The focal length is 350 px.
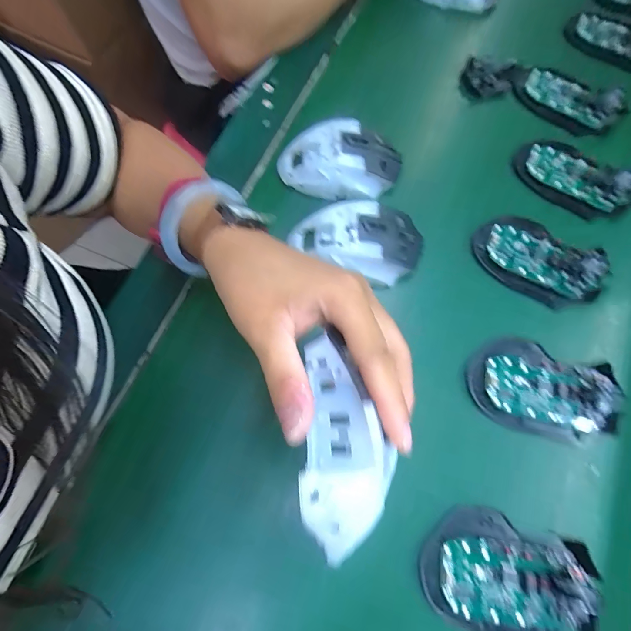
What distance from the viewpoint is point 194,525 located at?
0.290 meters

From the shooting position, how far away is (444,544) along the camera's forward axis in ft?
0.800

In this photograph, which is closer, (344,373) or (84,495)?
(344,373)

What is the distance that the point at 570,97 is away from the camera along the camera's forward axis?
38.1 cm

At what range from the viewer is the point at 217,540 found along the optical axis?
0.289m

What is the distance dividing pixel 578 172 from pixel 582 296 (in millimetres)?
136

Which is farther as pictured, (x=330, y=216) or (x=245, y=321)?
(x=330, y=216)

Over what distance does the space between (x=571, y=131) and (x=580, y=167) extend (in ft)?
0.225

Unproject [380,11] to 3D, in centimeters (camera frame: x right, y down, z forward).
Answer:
(9.6, -44.7, 51.2)

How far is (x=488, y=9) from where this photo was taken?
43.4 centimetres

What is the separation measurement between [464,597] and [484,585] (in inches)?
0.63

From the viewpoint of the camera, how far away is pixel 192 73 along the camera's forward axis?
536 mm

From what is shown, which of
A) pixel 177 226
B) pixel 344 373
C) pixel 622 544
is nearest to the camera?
pixel 344 373

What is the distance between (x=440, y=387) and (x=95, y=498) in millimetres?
292

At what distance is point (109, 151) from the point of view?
0.251 metres

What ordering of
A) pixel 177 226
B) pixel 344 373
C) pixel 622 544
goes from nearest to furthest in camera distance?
pixel 344 373, pixel 177 226, pixel 622 544

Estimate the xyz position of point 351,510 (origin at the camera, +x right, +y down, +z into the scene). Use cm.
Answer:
(1.7, 9.2, 16.4)

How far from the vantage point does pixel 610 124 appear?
0.381 meters

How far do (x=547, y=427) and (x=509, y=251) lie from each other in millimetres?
155

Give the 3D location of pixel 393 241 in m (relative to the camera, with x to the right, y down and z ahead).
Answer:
(0.065, -0.062, 0.290)

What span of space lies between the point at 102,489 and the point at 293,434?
220 millimetres

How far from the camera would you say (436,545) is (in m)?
0.247

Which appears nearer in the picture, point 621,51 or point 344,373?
point 344,373
